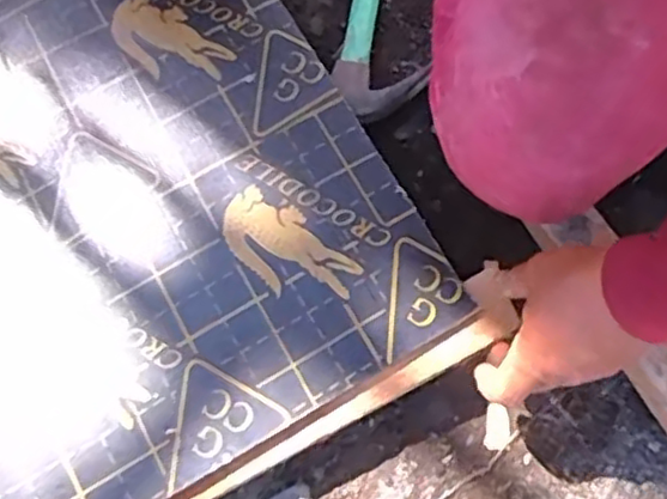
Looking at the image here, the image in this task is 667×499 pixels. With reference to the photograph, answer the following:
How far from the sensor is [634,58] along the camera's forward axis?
426 mm

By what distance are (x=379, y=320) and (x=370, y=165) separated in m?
0.115

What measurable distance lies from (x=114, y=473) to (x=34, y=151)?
245 millimetres

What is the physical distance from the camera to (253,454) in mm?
528

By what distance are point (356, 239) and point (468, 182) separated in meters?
0.094

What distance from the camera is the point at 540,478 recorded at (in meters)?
0.579

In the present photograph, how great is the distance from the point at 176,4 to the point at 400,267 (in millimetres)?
281

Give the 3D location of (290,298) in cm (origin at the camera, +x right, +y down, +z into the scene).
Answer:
(-3.0, 3.3, 55.1)

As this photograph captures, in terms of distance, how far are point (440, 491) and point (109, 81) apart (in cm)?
39.5

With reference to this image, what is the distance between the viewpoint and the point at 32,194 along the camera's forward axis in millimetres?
580

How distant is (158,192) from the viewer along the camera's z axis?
1.886ft

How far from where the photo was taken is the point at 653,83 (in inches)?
17.25

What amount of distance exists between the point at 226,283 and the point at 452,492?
22.1cm

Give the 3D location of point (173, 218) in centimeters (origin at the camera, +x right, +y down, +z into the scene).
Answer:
(-11.6, -2.4, 57.1)

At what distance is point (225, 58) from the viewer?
60.5 centimetres

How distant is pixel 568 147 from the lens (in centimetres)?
46.1

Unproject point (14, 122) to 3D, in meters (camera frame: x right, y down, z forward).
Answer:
(-0.244, -0.099, 0.599)

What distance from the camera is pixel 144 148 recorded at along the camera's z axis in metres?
0.586
